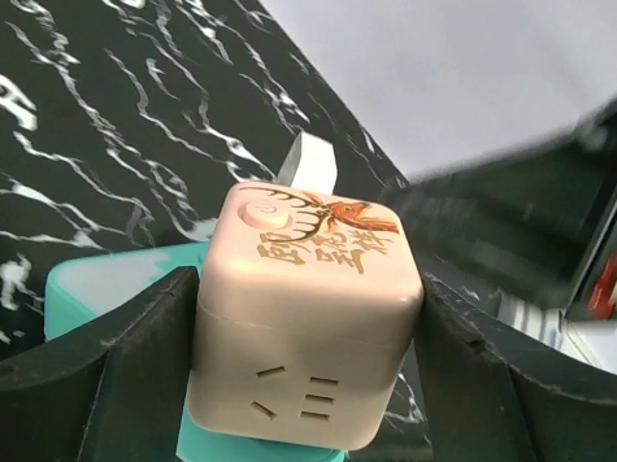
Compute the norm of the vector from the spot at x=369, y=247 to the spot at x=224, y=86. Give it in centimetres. Around 23.6 centimetres
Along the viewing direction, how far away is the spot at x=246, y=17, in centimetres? Around 36.7 centimetres
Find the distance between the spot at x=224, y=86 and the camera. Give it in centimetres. Around 33.3 centimetres
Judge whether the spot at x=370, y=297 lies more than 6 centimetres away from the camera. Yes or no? Yes
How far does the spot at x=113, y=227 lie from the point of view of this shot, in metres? Around 0.256 metres
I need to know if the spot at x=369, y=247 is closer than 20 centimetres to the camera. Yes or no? Yes
